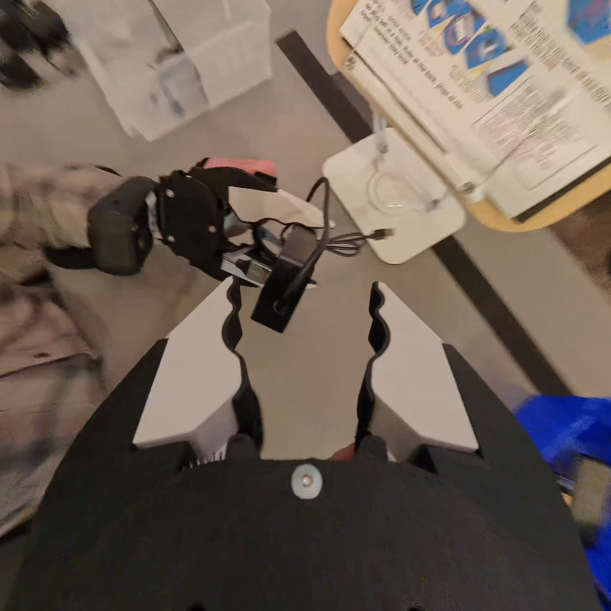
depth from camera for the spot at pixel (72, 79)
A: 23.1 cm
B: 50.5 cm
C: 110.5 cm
B

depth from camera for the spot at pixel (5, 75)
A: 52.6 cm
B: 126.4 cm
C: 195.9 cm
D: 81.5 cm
A

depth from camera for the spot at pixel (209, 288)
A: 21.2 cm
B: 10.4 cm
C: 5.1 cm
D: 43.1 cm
D

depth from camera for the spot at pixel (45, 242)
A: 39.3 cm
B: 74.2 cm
A

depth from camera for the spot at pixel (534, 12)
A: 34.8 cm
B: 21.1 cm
B

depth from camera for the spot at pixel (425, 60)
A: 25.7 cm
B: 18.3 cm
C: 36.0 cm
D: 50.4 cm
A

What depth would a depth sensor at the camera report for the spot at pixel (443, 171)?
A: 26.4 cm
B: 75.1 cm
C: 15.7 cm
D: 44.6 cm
A

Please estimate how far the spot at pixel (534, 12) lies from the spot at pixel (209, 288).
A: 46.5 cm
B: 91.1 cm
A

